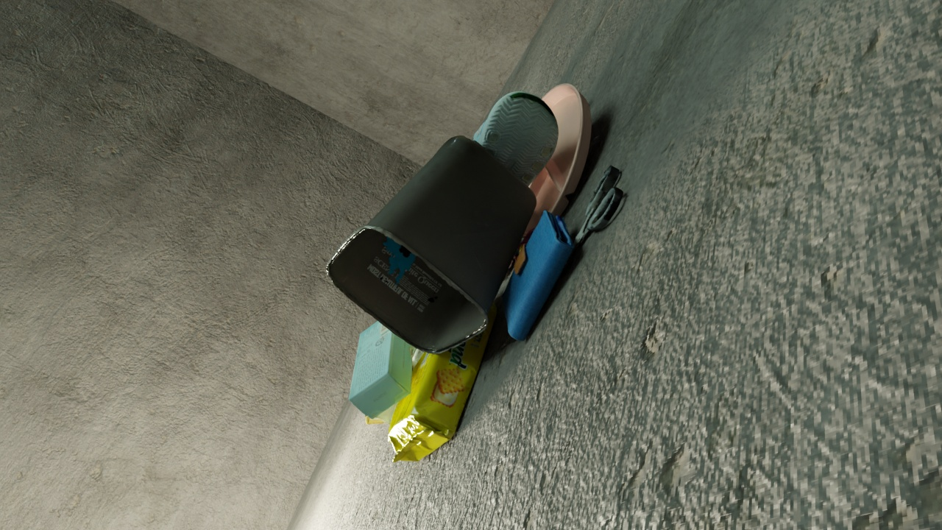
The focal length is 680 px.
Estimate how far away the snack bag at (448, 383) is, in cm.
98.5
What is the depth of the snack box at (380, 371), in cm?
100.3
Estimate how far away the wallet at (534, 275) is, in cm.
80.0
